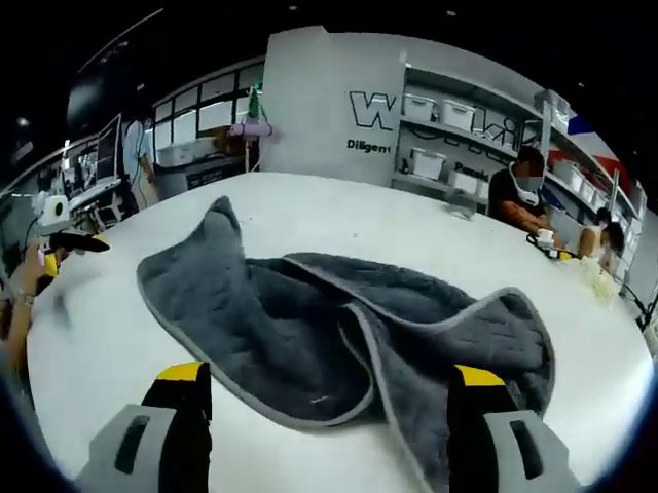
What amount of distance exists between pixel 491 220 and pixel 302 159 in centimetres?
221.0

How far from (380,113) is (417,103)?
2.130ft

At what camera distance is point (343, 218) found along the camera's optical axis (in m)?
0.518

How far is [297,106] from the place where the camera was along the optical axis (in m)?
2.036

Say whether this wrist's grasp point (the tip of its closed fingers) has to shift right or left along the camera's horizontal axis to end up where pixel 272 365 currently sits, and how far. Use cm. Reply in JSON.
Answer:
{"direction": "left", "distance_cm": 5.6}

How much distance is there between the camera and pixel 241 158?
2251 millimetres

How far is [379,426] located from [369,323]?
0.085 metres

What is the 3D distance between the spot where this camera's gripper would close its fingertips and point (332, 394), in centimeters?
4.9

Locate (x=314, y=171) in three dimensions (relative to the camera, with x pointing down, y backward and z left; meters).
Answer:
(-1.132, -2.438, 0.196)

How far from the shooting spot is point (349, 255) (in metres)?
0.356

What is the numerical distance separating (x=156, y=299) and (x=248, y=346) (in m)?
0.153

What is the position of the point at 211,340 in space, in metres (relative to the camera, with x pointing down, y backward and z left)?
(0.070, -0.169, 0.109)

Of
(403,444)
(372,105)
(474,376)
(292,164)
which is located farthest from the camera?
(292,164)

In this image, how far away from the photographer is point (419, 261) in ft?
1.169

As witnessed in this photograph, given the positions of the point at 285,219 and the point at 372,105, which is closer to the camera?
the point at 285,219

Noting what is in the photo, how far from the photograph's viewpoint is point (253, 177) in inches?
39.85

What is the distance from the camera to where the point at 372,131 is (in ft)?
6.919

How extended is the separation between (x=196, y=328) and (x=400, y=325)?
18.7cm

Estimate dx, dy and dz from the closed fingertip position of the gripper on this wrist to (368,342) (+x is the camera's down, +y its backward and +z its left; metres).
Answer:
(-0.003, -0.010, -0.014)

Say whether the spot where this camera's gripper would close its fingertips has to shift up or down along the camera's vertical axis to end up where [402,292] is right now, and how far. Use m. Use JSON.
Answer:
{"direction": "up", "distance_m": 0.031}

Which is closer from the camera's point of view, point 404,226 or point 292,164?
point 404,226

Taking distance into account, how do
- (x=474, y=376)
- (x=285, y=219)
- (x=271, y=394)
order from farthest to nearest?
1. (x=285, y=219)
2. (x=271, y=394)
3. (x=474, y=376)

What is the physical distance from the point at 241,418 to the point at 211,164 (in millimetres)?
2430

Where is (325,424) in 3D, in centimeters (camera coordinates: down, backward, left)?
(11.7, -12.6, 0.4)

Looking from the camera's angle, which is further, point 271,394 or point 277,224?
point 277,224

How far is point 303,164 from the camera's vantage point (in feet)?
7.902

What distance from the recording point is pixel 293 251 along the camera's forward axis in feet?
1.159
